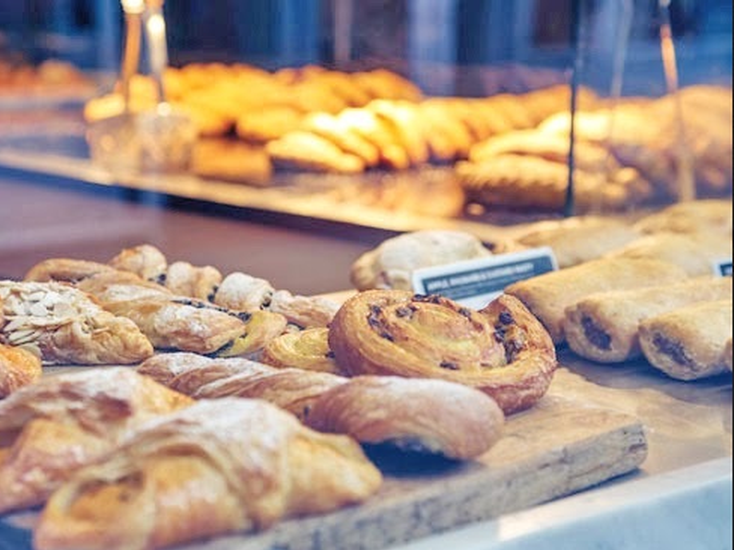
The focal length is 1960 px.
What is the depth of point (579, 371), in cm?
113.2
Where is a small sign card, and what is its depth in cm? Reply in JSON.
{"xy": [483, 275], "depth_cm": 118.2}
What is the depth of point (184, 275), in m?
1.151
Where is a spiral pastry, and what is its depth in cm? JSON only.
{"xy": [447, 344], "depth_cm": 94.3}
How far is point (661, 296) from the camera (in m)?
1.165
